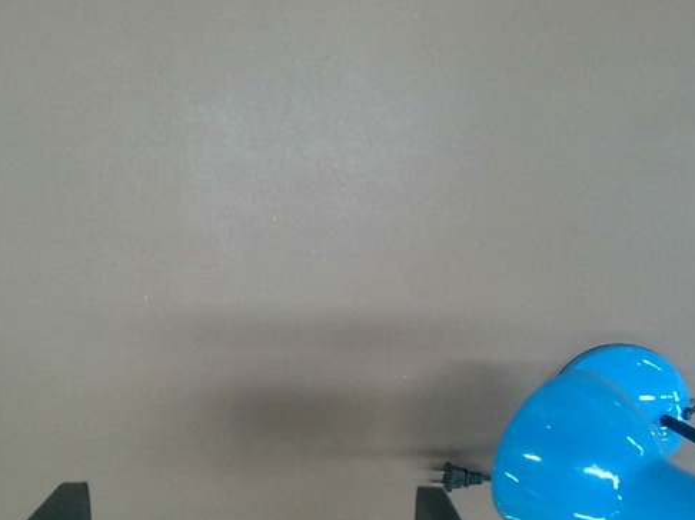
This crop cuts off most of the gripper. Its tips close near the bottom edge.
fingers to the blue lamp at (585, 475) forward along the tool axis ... 143 mm.
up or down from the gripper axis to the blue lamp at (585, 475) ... Down.
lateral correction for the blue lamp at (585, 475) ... Right.
